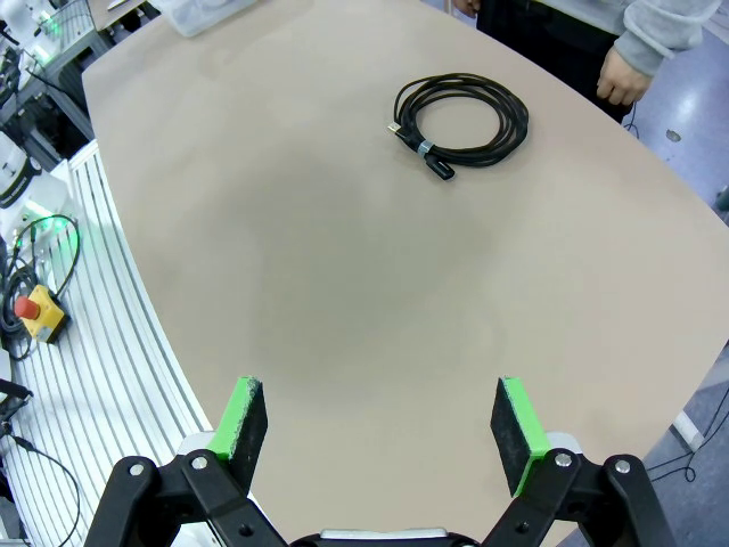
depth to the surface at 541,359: 0.348 m
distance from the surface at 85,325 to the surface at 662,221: 0.885 m
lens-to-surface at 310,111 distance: 0.507 m
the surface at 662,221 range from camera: 0.378 m
